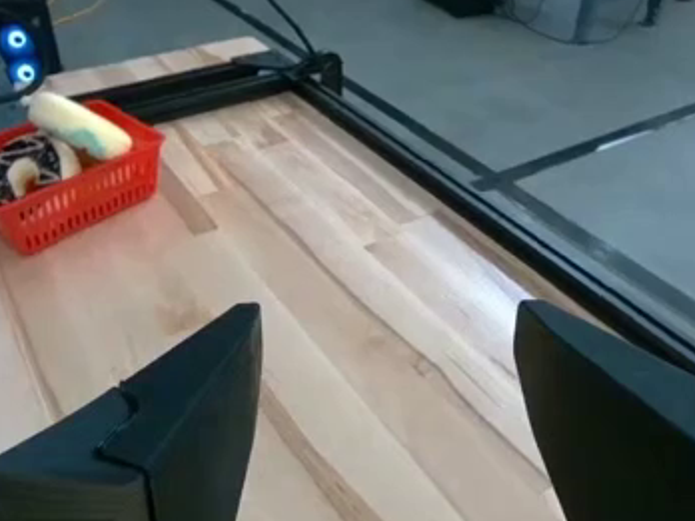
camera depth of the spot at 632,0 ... 3.55 metres.
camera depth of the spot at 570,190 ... 2.21 metres.
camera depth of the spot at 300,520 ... 0.35 metres.
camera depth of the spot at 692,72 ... 3.00 metres.
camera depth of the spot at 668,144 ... 2.47 metres.
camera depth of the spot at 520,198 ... 2.16 metres.
